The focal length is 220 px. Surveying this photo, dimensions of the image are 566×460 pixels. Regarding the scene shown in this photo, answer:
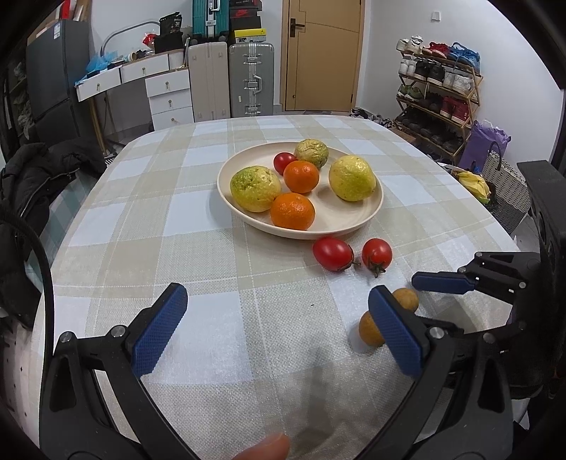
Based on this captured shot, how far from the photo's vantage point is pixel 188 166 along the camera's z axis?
37.2 cm

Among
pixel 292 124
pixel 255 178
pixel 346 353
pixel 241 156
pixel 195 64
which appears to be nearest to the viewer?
pixel 346 353

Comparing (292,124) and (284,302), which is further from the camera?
(292,124)

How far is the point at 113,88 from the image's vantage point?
61.48 inches

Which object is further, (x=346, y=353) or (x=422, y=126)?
(x=422, y=126)

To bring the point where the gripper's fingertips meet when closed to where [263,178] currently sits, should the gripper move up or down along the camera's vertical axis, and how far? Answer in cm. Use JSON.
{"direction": "up", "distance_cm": 8.4}

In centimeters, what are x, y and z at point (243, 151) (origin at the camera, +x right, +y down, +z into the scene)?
(-5.7, -11.6, 34.6)

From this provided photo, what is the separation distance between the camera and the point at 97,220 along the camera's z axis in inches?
10.24

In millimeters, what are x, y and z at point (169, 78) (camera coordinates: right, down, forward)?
(-1009, -1343, 1514)

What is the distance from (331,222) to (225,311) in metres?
0.165

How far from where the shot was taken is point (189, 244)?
0.783 feet

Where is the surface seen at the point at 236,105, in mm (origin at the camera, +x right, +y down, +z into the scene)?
(-397, -1125, 1873)

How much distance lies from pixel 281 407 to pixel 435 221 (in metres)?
0.331

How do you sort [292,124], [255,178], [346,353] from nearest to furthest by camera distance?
[346,353], [255,178], [292,124]

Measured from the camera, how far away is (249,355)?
0.153 metres

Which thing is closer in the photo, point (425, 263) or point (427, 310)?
point (427, 310)

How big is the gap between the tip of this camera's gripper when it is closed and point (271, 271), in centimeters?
8.8

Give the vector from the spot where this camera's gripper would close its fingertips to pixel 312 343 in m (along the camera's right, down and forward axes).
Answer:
(0.030, 0.068, 0.032)

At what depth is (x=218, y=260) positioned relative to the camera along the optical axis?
22.4cm

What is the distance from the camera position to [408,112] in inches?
65.81

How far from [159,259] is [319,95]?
2.975 m

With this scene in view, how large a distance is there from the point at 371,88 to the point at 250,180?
3.061 metres

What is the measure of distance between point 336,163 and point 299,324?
0.208 meters

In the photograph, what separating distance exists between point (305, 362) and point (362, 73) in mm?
3360

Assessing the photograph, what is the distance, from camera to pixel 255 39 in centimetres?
150.3

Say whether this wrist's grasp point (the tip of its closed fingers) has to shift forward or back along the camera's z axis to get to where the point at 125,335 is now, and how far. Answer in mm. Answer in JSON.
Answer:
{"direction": "back", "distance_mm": 70}

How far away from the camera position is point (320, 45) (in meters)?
2.027
